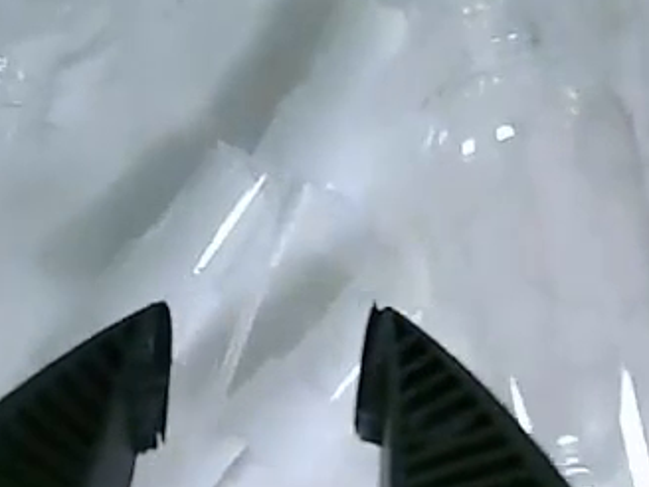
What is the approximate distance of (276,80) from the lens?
184mm

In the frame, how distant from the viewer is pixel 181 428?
184 mm

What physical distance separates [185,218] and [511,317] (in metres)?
0.07

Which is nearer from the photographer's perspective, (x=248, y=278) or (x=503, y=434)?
(x=503, y=434)

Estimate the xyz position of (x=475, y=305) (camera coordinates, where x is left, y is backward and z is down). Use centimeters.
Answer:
(-3.2, -19.1, 1.3)

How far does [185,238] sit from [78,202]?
23mm

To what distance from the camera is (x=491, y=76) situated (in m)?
0.19

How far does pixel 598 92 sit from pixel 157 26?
0.303 ft

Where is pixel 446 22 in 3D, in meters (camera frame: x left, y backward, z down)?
(-0.025, -0.187, -0.045)

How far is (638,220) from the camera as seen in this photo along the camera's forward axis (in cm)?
19.4

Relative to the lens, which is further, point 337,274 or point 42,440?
point 337,274

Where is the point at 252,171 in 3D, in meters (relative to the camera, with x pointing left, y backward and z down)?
(0.015, -0.184, -0.015)

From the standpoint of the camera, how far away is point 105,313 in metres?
0.18

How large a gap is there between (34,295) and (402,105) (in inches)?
3.37

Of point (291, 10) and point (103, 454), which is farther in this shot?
point (291, 10)

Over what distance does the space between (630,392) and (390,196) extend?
0.07 metres

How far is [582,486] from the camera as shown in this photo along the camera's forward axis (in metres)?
0.20

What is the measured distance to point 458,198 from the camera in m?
0.19

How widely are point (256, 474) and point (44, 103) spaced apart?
8.8 cm

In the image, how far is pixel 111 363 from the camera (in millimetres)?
118

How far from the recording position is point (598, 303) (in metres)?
0.19
